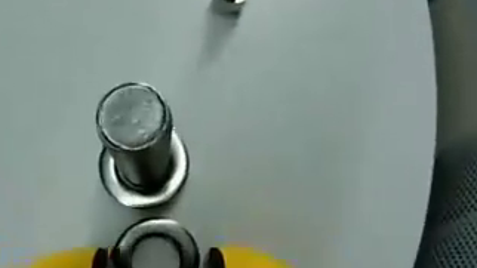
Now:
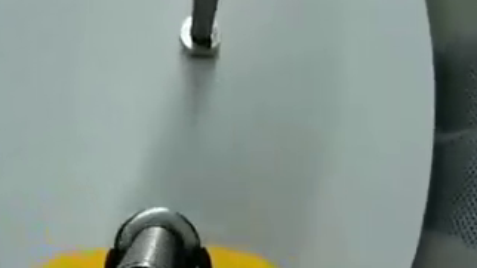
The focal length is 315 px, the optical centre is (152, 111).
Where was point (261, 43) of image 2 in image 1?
[281, 23]
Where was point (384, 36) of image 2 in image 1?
[393, 50]
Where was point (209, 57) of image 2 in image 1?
[234, 13]
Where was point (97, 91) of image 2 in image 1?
[124, 22]
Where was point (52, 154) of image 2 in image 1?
[63, 65]
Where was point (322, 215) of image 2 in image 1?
[322, 191]
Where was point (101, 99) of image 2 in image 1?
[126, 30]
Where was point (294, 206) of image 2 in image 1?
[293, 173]
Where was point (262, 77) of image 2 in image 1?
[278, 48]
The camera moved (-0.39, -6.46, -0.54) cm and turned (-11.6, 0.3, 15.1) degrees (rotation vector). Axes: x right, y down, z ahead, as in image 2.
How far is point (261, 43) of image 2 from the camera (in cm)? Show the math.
In image 1: (281, 23)
Lens distortion: too large to triangulate
Estimated depth: about 15.6 cm
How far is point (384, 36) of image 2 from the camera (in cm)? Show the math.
In image 1: (393, 50)
Lens distortion: too large to triangulate
Estimated depth: about 15.0 cm
